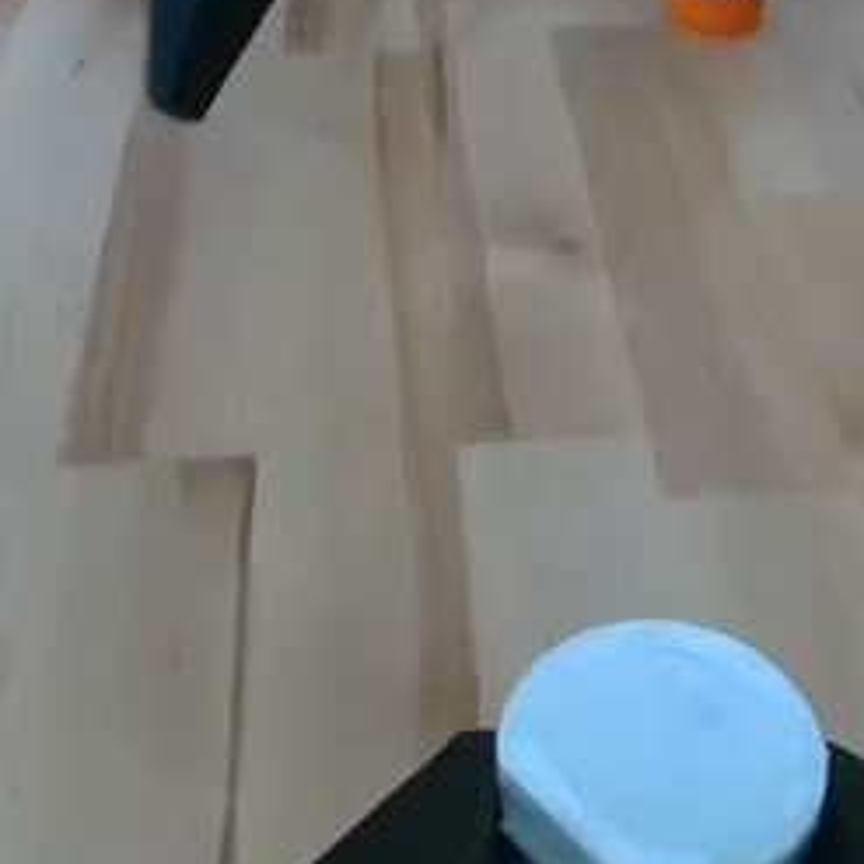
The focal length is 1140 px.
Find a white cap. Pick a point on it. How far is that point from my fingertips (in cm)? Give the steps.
Where the fingertips would meet: pixel (646, 785), depth ≈ 11.0 cm
White cap: pixel (659, 729), depth ≈ 9.3 cm
Ahead = object depth - fingertip depth = 9.3 - 11.0 = -1.7 cm
Right of the fingertips ≈ 0.0 cm
Down from the fingertips ≈ -0.7 cm
Total distance = √(ahead² + right² + down²) = √((-1.7)² + 0.0² + (-0.7)²) = 1.8 cm
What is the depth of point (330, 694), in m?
0.212
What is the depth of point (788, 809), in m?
0.089
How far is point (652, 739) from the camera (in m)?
0.092
